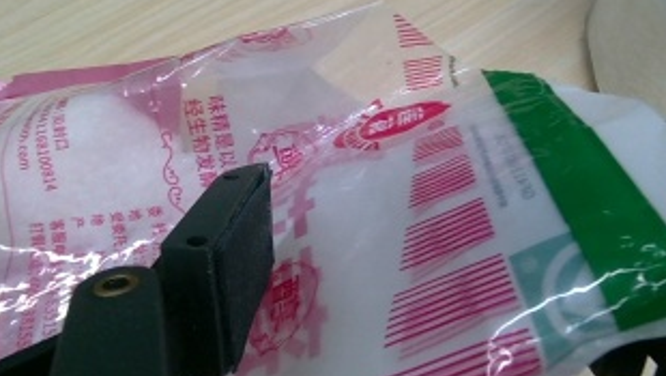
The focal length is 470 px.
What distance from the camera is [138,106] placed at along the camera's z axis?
0.155m

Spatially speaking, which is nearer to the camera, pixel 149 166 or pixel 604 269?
pixel 604 269

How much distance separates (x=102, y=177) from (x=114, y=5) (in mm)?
129

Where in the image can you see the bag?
(364, 209)

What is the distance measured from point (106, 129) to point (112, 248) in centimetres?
3.8

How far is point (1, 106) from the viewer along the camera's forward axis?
187 mm

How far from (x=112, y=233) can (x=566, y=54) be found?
0.194m

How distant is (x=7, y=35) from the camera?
227 mm

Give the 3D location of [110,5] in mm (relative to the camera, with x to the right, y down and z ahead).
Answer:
(-107, -88, 236)

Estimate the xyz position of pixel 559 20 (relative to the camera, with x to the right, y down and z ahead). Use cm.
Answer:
(10.8, -7.9, 21.5)

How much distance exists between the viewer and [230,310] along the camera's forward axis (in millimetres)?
80

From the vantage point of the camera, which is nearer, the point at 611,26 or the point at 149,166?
the point at 149,166

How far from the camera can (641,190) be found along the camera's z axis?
0.066 meters

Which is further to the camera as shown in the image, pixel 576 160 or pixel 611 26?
pixel 611 26

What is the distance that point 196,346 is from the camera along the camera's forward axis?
7.9 centimetres

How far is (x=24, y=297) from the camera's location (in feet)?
0.429

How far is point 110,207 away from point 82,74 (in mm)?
88

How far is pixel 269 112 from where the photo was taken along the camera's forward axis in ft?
0.494
